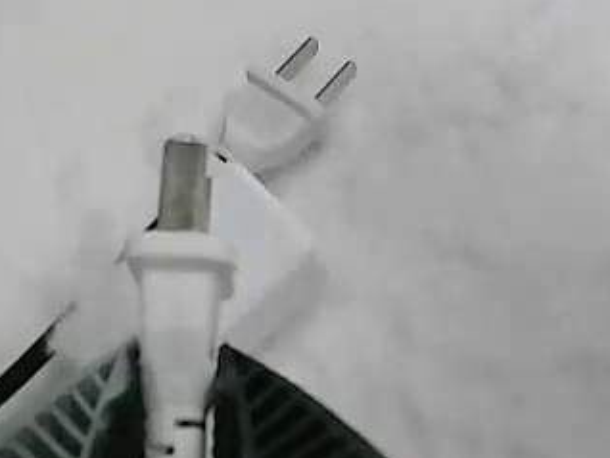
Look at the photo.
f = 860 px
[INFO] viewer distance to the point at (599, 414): 173 millimetres
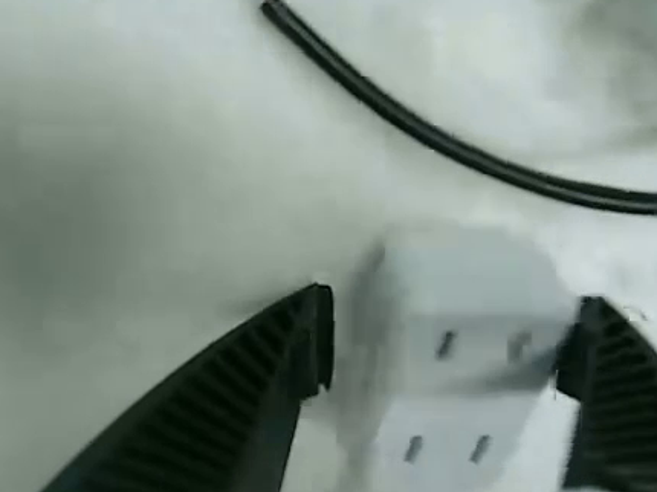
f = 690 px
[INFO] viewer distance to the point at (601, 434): 84 millimetres
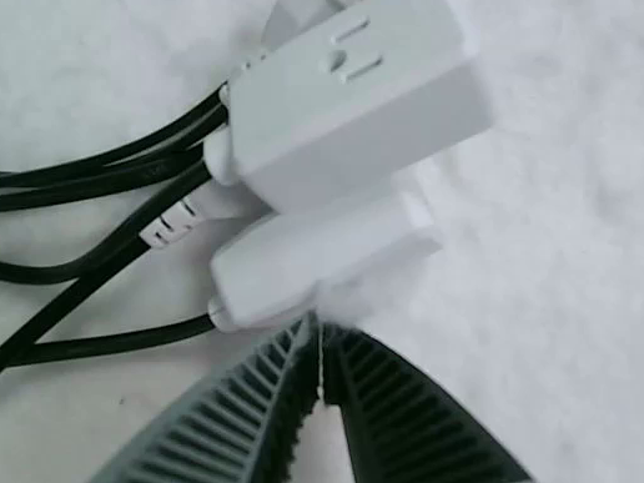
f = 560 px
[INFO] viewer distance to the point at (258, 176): 107 millimetres
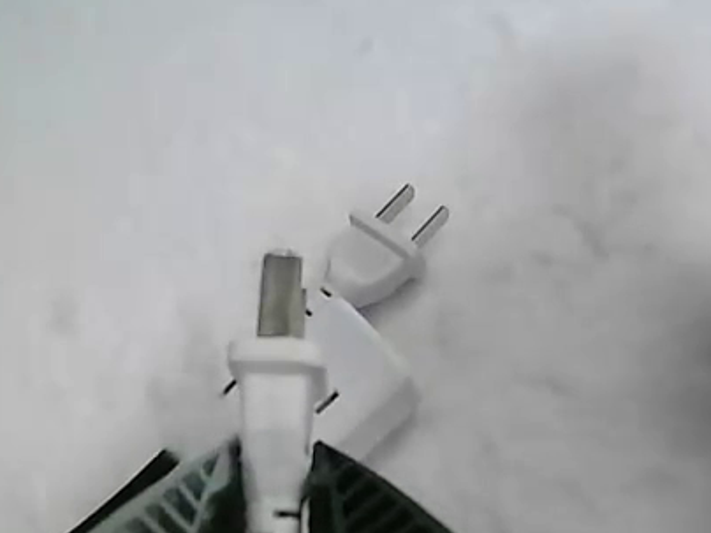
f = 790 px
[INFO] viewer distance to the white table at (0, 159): 277 millimetres
